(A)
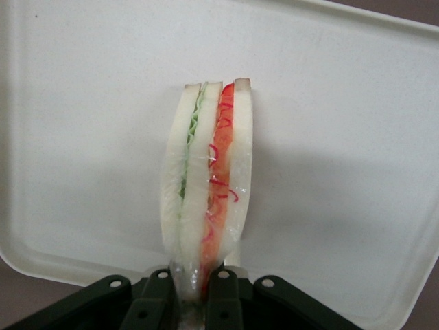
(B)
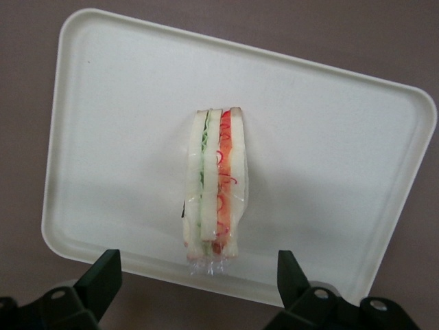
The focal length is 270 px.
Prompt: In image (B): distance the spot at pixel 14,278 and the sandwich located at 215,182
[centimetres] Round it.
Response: Best guess: 30cm.

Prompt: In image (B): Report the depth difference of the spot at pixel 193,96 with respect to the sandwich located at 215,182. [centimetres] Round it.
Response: 5cm farther.

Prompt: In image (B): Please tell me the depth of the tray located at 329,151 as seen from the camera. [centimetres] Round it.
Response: The tray located at 329,151 sits about 28cm away.

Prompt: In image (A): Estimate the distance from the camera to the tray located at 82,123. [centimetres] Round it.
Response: The camera is 22cm from the tray located at 82,123.

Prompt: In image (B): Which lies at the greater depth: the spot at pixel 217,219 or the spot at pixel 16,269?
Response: The spot at pixel 16,269 is further away.

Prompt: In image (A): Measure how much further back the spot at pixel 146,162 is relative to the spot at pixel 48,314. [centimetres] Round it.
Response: My estimate is 13cm.

